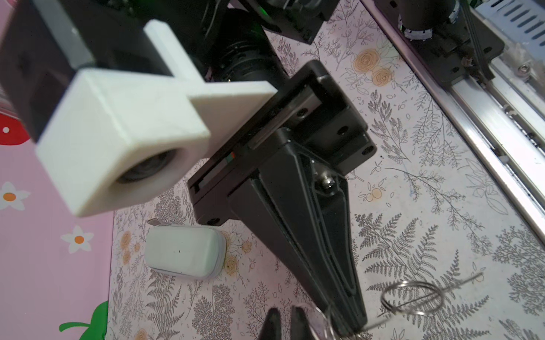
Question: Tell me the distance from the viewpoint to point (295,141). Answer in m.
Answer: ~0.117 m

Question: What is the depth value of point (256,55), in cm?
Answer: ~16.1 cm

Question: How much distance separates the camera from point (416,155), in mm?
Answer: ~293 mm

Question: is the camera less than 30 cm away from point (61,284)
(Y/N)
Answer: N

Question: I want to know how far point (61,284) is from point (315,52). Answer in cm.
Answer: ~67.1 cm

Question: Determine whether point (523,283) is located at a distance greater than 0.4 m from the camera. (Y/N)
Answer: N

